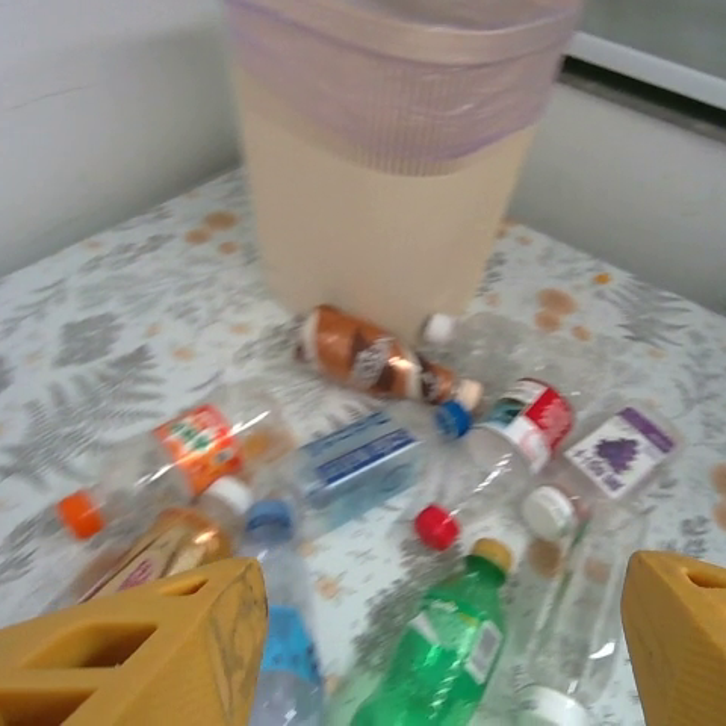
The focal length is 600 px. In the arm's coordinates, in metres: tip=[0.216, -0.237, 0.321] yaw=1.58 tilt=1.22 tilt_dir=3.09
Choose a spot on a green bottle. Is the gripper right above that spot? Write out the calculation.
Green bottle: at (449, 646)
Where the gripper would land: below the picture
Offset right in the picture ≈ 0.045 m
Offset up in the picture ≈ 0.082 m
Picture right, in the arm's axes = (cos(yaw), sin(yaw)) = (cos(1.58), sin(1.58)) = (-0.009, 1.000)
Picture up, in the arm's axes = (-sin(yaw), cos(yaw)) = (-1.000, -0.009)
Move = offset right × picture right + offset up × picture up = 0.045 × (-0.009, 1.000) + 0.082 × (-1.000, -0.009) = (-0.082, 0.044) m
Goal = tip + move = (0.216, -0.237) + (-0.082, 0.044) = (0.134, -0.193) m
Length of the move = √((-0.082)² + 0.044²) = 0.093 m
Lined up (within 0.02 m)? 0.093 ≥ 0.02, so no
